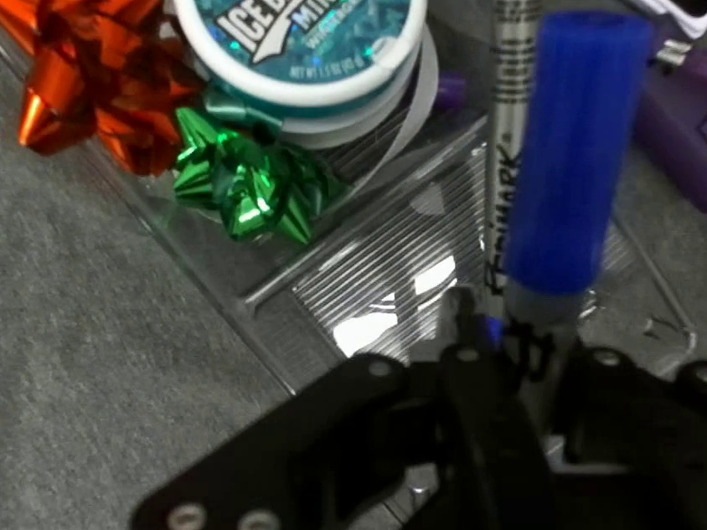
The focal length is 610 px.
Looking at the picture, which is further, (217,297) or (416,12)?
(217,297)

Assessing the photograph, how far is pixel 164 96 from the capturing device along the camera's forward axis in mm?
196

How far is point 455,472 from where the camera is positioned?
96 millimetres

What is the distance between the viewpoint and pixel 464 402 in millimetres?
102

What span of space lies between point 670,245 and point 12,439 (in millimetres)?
302

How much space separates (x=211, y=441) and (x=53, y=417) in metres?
0.068

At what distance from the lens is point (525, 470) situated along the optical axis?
0.278 feet

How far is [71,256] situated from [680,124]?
0.246 m

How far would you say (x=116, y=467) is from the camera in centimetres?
28.0

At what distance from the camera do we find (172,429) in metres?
0.277

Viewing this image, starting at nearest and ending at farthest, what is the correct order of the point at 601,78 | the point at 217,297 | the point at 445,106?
the point at 601,78
the point at 445,106
the point at 217,297

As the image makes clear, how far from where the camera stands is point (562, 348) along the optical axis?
0.132m

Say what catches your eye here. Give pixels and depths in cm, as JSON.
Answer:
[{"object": "green bow", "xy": [253, 178], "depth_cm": 20.3}, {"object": "blue-capped marker", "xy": [575, 153], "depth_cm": 11.0}, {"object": "silver marker", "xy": [511, 87], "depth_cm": 18.7}]

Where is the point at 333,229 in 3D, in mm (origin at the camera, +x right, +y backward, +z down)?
(-8, -261, -15)

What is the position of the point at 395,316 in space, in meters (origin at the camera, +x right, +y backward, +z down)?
(0.019, -0.270, 0.023)

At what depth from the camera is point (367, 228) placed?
0.261m

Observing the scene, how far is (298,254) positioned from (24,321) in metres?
0.116

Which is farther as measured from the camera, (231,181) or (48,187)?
(48,187)
